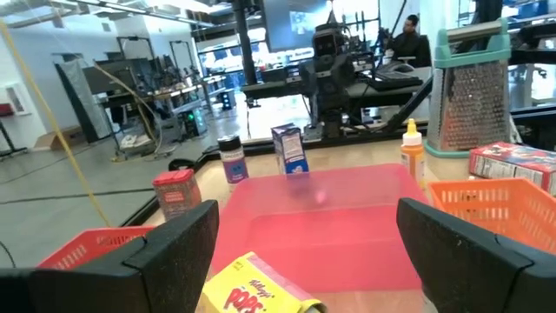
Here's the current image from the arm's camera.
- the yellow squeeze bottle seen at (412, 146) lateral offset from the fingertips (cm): 19.4 right
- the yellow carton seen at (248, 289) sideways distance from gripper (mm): 28 left
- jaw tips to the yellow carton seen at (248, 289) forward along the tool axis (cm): 2.5
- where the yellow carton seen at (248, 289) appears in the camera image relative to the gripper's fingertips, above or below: below
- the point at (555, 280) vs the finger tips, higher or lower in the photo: lower
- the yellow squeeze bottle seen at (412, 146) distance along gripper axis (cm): 32.2
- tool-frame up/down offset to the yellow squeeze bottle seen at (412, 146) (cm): 7.5 down
